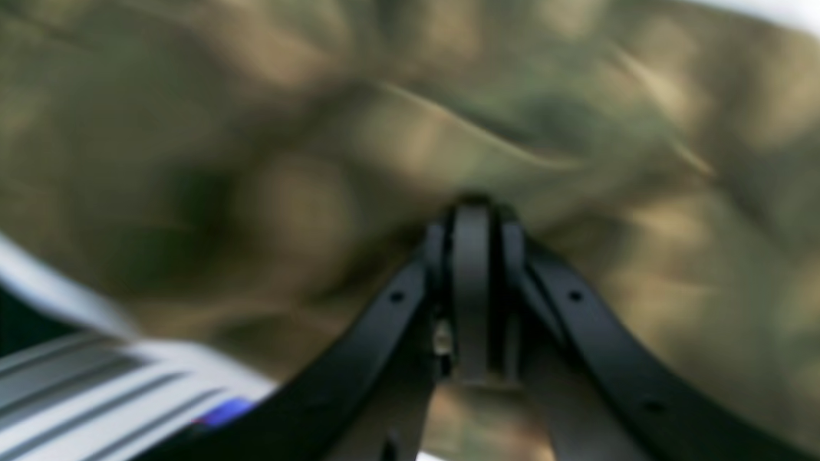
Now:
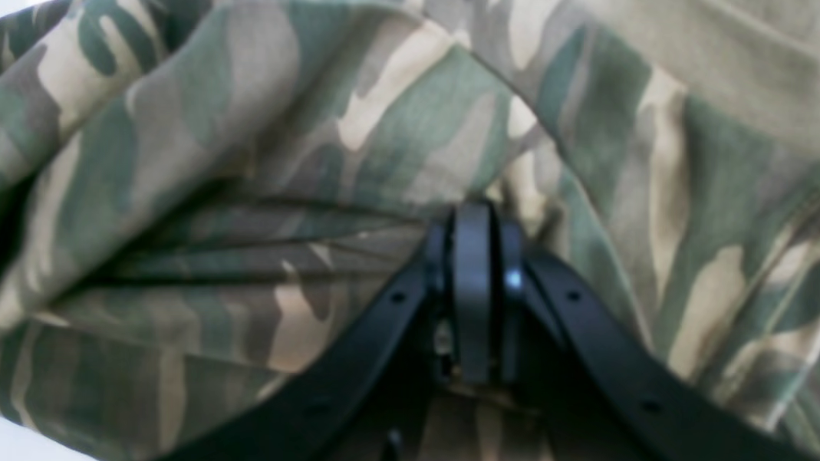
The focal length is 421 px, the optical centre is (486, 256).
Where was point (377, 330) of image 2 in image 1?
on the gripper
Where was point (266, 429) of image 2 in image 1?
on the gripper
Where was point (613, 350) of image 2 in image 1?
on the gripper
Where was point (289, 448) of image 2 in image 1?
on the gripper
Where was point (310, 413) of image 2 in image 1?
on the gripper
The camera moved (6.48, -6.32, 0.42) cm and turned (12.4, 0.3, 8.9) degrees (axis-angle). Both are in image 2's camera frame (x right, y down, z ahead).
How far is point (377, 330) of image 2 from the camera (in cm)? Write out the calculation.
In image 1: it moves with the camera, so can't triangulate
Estimated depth ~ 7.3 cm
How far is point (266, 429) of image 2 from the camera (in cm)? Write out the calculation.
In image 1: it moves with the camera, so can't triangulate
Estimated depth ~ 5.4 cm
